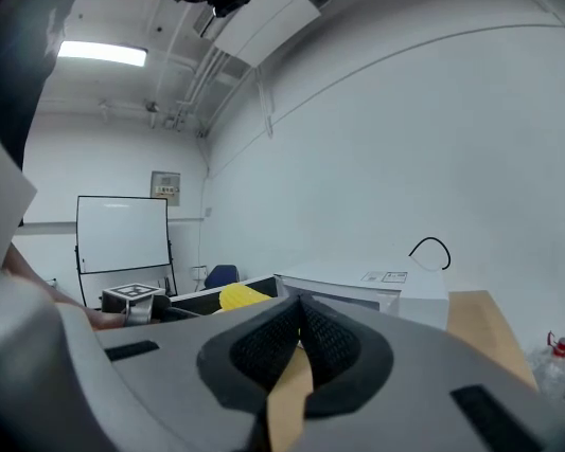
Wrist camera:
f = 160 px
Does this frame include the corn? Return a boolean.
true
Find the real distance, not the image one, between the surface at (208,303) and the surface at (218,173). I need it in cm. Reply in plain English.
The distance of the surface at (208,303) from the surface at (218,173) is about 195 centimeters.
